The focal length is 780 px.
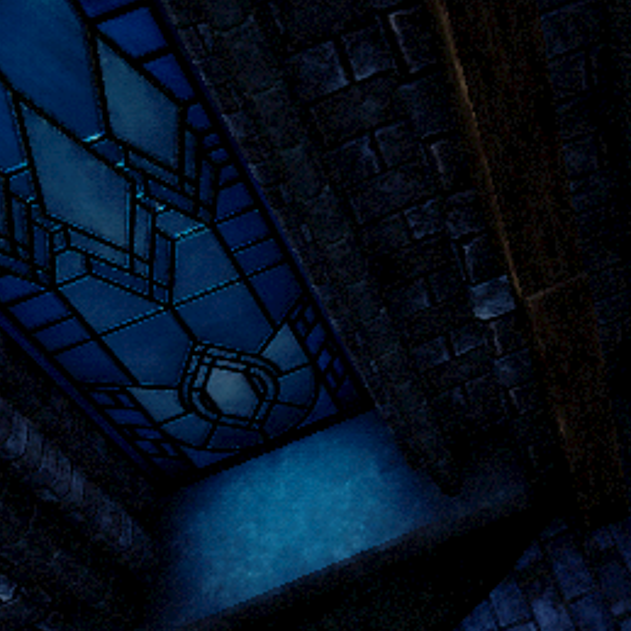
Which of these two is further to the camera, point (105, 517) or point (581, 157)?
point (105, 517)

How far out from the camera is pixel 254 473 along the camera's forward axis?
4.38 meters

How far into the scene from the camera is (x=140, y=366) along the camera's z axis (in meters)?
3.90

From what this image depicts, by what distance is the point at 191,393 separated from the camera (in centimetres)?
406

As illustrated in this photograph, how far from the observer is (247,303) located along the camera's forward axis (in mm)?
3755

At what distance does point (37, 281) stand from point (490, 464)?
225cm

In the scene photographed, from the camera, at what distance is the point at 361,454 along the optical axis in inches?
166

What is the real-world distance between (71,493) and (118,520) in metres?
0.37

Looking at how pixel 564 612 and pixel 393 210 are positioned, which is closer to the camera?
pixel 393 210

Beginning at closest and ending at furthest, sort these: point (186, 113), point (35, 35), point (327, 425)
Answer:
1. point (35, 35)
2. point (186, 113)
3. point (327, 425)

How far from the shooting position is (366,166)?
115 inches

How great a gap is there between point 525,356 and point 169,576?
2159 mm

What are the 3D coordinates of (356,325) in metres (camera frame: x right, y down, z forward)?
(0.19, 0.04, 3.18)

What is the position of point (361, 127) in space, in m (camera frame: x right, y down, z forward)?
(0.18, -0.67, 2.82)

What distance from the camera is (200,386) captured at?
13.3 feet

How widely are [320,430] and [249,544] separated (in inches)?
27.9

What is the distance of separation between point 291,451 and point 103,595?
1.14m

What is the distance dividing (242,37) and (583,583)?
3147 mm

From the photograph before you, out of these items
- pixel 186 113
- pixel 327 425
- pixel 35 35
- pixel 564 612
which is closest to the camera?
pixel 35 35

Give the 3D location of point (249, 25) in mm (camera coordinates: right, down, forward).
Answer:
(-165, -816, 2310)

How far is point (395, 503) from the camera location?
13.0ft

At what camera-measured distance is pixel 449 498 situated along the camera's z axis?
3862 mm

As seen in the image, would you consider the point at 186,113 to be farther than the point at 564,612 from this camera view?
No
